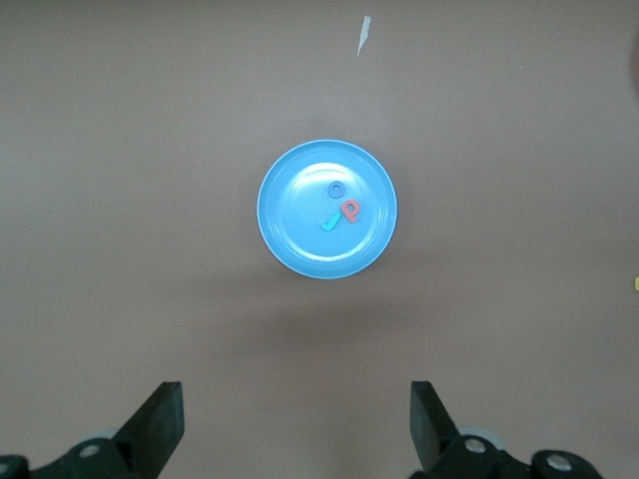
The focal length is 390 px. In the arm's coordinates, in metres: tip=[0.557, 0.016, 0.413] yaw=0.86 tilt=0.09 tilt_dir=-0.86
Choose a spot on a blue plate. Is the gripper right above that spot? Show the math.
Blue plate: pixel (294, 225)
Spot straight below the gripper: (319, 237)
Error right in the picture ≈ -0.036 m
Error up in the picture ≈ 0.019 m
Picture right, in the arm's axes = (cos(yaw), sin(yaw)) = (cos(0.86), sin(0.86)) = (0.652, 0.758)
Picture up, in the arm's axes = (-sin(yaw), cos(yaw)) = (-0.758, 0.652)
Move = error right * picture right + error up * picture up = -0.036 * (0.652, 0.758) + 0.019 * (-0.758, 0.652) = (-0.038, -0.015) m
New position = tip + move = (0.557, 0.016) + (-0.038, -0.015) = (0.519, 0.001) m
Distance to move = sqrt((-0.038)^2 + (-0.015)^2) = 0.041 m
Lined up (within 0.02 m)? 0.041 >= 0.02, so no
